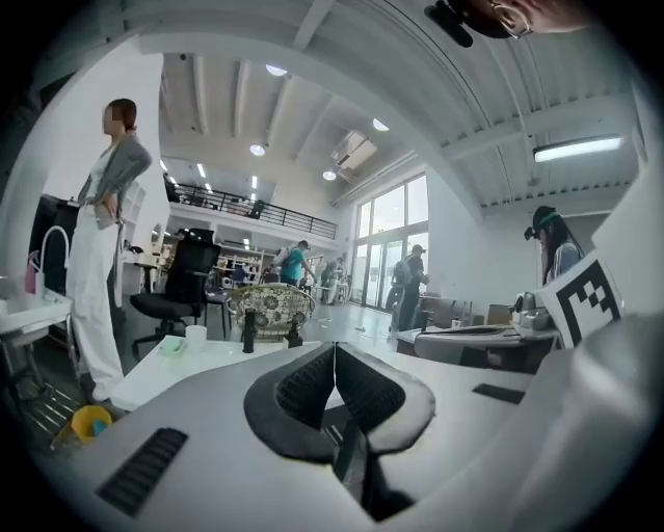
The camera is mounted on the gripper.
Give the 3D distance separating pixel [220, 176] and the bottles located at [249, 330]. In m, please.
6.30 m

